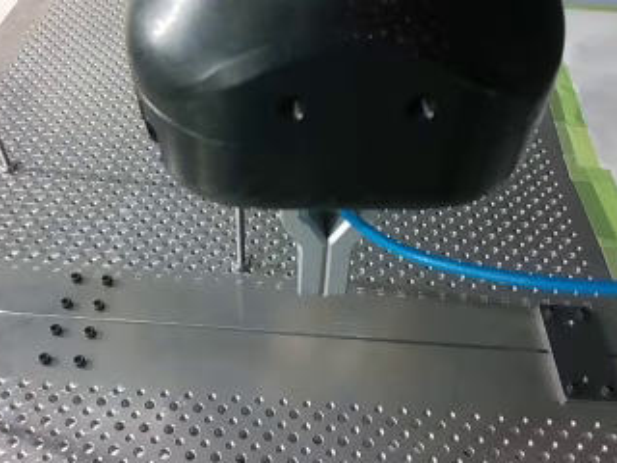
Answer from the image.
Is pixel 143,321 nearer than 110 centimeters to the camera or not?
yes

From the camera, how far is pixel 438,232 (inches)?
25.2 inches

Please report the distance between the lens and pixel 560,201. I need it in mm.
686 millimeters

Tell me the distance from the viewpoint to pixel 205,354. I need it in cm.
51.8 centimeters

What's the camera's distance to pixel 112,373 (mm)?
497 millimeters

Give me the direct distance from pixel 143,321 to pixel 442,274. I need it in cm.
29.9 centimeters

